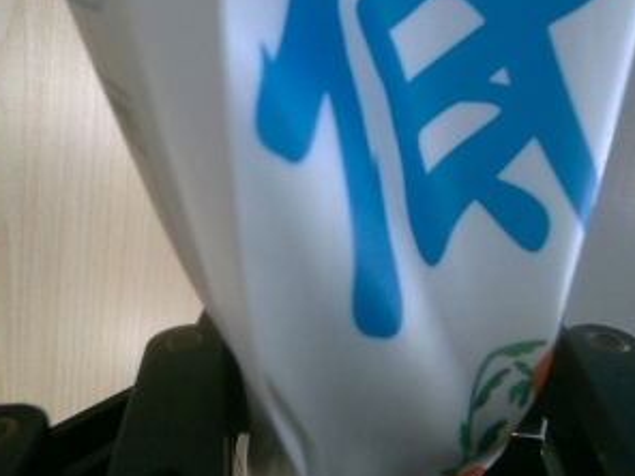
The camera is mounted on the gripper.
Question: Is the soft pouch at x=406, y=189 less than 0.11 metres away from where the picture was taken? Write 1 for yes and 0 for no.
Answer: 1

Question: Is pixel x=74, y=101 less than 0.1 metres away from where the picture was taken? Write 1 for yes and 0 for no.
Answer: 0

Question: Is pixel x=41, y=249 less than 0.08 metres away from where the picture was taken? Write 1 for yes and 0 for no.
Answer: 0

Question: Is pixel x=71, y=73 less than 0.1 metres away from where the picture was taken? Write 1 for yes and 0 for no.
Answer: 0

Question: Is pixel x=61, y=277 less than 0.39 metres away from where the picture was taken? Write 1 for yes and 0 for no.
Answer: 1

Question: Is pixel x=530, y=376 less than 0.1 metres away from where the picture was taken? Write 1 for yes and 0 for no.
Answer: 1

